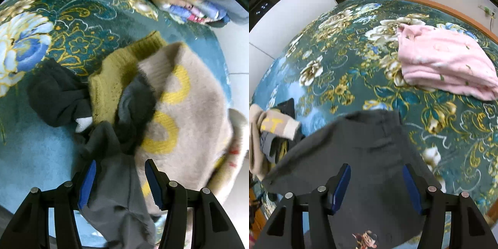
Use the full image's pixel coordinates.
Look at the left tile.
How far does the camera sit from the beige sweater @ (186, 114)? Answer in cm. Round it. 13 centimetres
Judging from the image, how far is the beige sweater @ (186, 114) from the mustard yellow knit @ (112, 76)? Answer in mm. 111 millimetres
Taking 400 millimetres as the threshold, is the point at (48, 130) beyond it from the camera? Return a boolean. false
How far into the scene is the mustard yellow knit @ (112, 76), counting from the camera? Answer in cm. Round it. 16 centimetres
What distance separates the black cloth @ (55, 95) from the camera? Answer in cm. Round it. 14 centimetres
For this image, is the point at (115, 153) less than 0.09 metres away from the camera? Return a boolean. false
